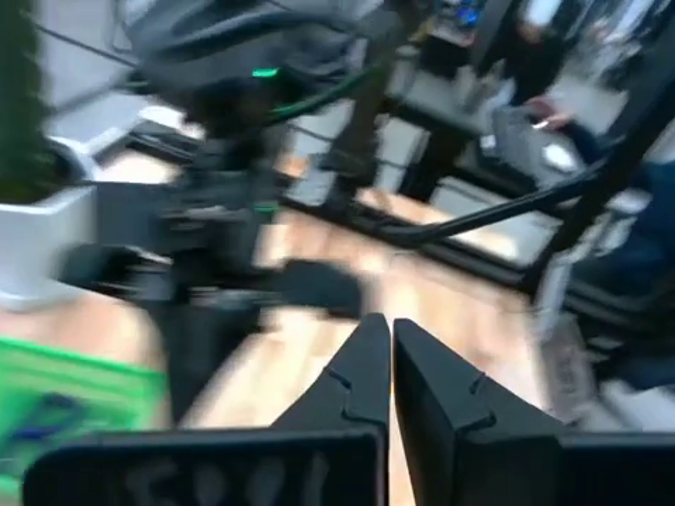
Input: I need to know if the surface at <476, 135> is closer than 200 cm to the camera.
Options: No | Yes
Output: Yes
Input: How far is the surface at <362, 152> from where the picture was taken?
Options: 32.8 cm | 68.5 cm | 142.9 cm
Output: 68.5 cm
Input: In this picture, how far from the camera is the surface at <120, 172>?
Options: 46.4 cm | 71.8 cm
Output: 71.8 cm
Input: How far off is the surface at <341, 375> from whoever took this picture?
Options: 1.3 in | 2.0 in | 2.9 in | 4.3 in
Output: 2.9 in
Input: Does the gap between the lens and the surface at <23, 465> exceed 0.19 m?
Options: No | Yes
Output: Yes
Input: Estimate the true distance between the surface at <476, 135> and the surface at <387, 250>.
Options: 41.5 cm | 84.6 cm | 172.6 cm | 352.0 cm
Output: 41.5 cm
